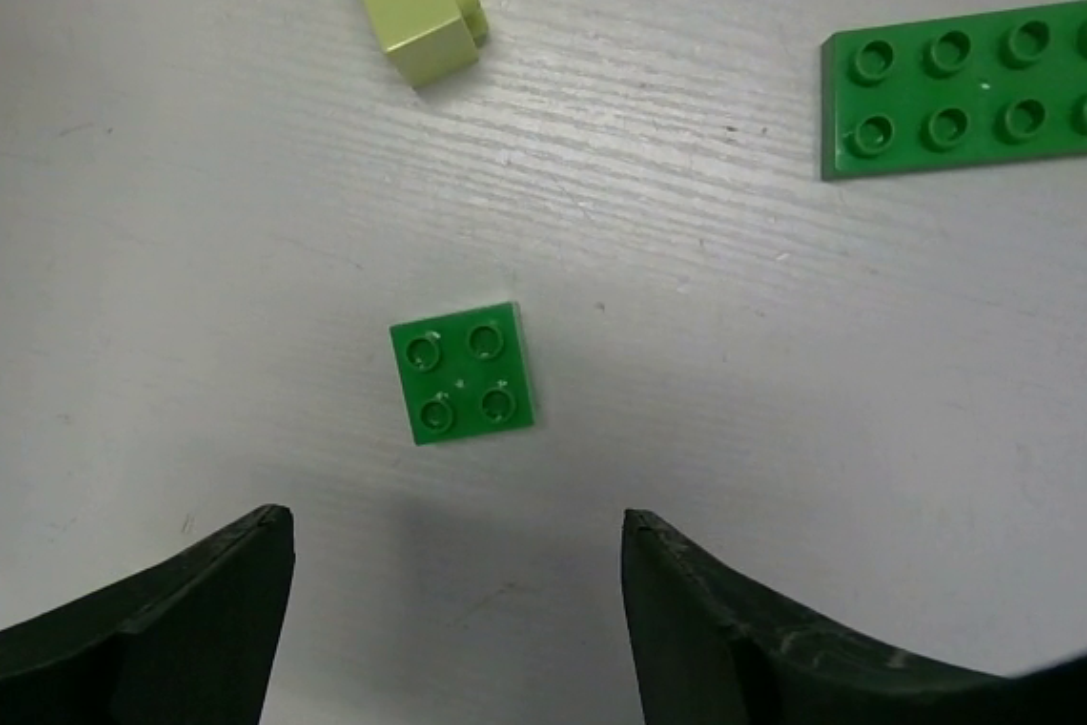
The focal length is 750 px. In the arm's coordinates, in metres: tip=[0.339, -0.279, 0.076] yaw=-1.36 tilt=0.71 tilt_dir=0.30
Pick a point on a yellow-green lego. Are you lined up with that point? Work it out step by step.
Yellow-green lego: at (428, 20)
Where the gripper would land if lowered vertically: (479, 458)
Gap right in the picture: about -0.008 m
Gap up in the picture: about 0.104 m
Picture right, in the arm's axes = (cos(yaw), sin(yaw)) = (cos(-1.36), sin(-1.36)) = (0.209, -0.978)
Picture up, in the arm's axes = (-sin(yaw), cos(yaw)) = (0.978, 0.209)
Move = gap right * picture right + gap up * picture up = -0.008 * (0.209, -0.978) + 0.104 * (0.978, 0.209) = (0.100, 0.030) m
New position = tip + move = (0.339, -0.279) + (0.100, 0.030) = (0.439, -0.249) m
Distance to move = sqrt(0.100^2 + 0.030^2) = 0.104 m
Lined up (within 0.02 m)? 0.104 >= 0.02, so no
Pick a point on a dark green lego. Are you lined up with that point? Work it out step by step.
Dark green lego: at (1000, 86)
Where the gripper would land if lowered vertically: (479, 458)
Gap right in the picture: about 0.121 m
Gap up in the picture: about 0.093 m
Picture right, in the arm's axes = (cos(yaw), sin(yaw)) = (cos(-1.36), sin(-1.36)) = (0.209, -0.978)
Picture up, in the arm's axes = (-sin(yaw), cos(yaw)) = (0.978, 0.209)
Move = gap right * picture right + gap up * picture up = 0.121 * (0.209, -0.978) + 0.093 * (0.978, 0.209) = (0.116, -0.099) m
New position = tip + move = (0.339, -0.279) + (0.116, -0.099) = (0.455, -0.378) m
Distance to move = sqrt(0.116^2 + (-0.099)^2) = 0.153 m
Lined up (within 0.02 m)? 0.153 >= 0.02, so no
